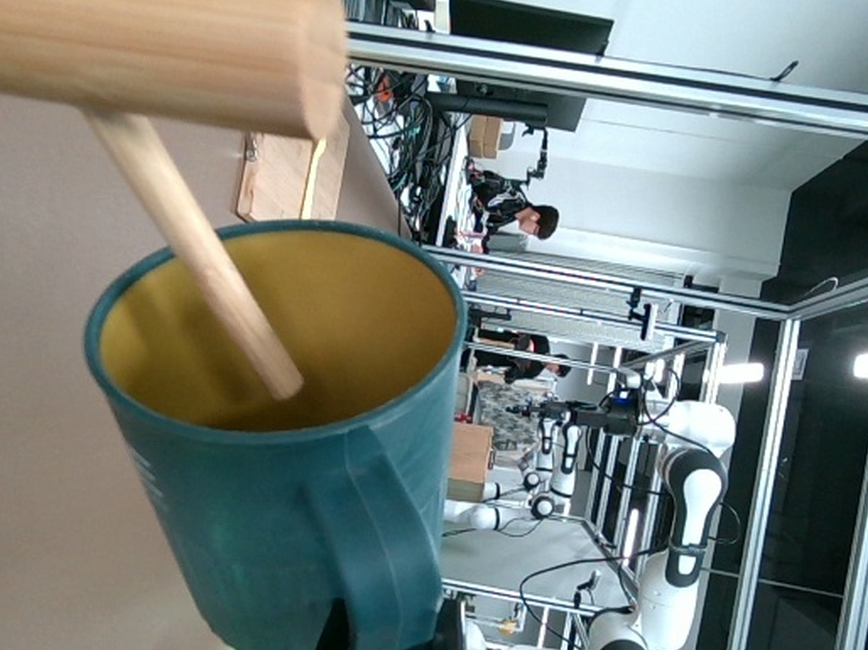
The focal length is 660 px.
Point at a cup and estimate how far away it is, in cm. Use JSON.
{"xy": [299, 503], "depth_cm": 12.4}
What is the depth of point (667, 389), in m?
1.263
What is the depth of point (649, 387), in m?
1.214
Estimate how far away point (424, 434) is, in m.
0.135
